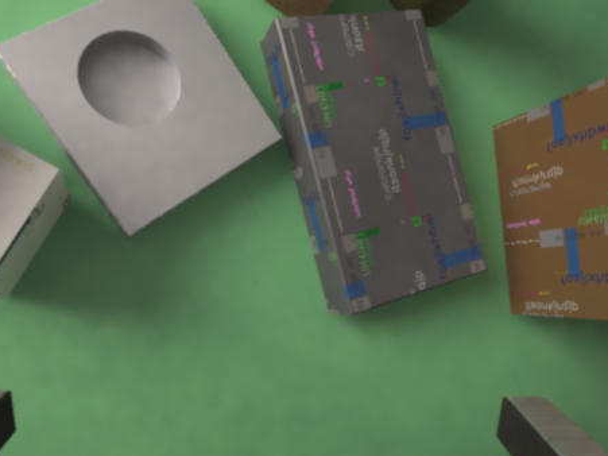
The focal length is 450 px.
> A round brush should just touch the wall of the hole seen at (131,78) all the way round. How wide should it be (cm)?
3.5
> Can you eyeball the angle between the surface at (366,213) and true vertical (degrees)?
90
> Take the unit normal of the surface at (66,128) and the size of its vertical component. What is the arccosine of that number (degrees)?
0
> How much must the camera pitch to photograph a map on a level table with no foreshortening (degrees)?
25
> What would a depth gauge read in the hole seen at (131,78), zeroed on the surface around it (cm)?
0.9
